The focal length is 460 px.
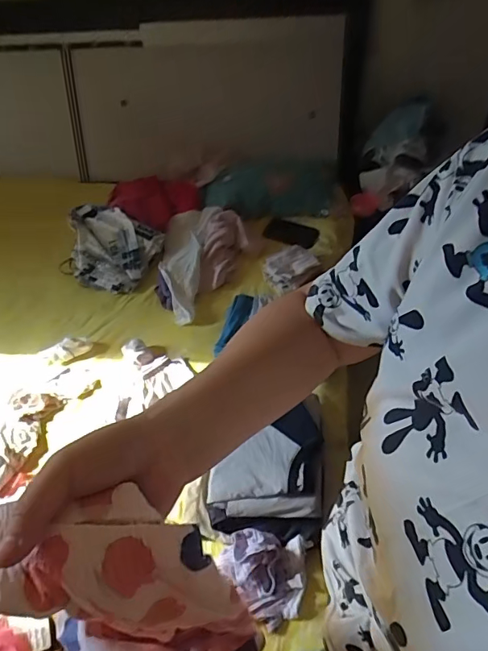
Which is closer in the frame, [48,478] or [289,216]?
[48,478]

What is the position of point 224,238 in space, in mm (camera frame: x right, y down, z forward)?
(-58, -252, 1339)

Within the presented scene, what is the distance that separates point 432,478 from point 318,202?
1301mm

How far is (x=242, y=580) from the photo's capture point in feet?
2.530

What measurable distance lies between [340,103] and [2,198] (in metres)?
1.181

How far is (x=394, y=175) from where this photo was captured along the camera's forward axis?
4.640 ft

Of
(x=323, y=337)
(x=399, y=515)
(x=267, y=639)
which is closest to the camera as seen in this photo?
(x=399, y=515)

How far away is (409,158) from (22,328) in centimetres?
123.9

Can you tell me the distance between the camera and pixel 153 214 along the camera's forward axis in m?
1.414

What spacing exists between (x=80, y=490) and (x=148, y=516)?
0.133 feet

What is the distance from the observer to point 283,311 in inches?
15.99

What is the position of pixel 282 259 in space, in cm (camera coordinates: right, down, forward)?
(10.6, -18.3, 126.7)

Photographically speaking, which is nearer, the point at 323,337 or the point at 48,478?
the point at 48,478

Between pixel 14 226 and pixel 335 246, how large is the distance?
1.112 metres

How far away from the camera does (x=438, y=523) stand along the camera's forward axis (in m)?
0.243

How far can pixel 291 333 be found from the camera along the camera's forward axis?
0.382 m

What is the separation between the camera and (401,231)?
0.318 m

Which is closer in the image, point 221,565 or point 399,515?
point 399,515

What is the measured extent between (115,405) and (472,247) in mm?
952

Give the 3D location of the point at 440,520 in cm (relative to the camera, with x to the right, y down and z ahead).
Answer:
(10.3, 10.3, 24.2)

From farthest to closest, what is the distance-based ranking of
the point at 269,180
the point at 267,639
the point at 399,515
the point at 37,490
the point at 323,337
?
the point at 269,180, the point at 267,639, the point at 323,337, the point at 399,515, the point at 37,490

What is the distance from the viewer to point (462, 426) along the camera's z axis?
0.793ft

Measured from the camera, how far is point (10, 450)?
3.197 feet
